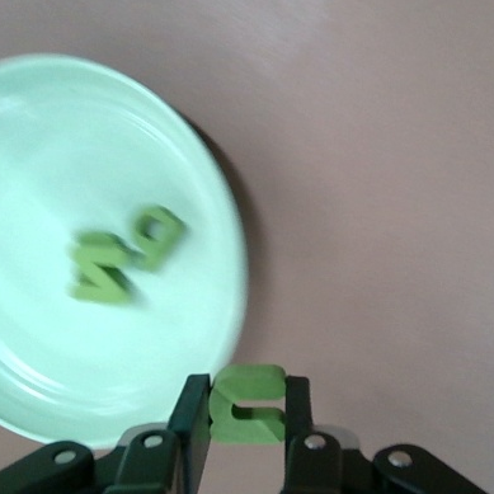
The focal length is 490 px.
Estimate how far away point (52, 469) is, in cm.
10.5
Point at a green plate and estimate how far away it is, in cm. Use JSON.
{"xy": [42, 149], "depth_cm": 26.4}
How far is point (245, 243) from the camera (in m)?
0.25
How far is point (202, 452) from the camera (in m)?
0.14
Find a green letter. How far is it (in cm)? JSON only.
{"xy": [240, 382], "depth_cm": 15.5}
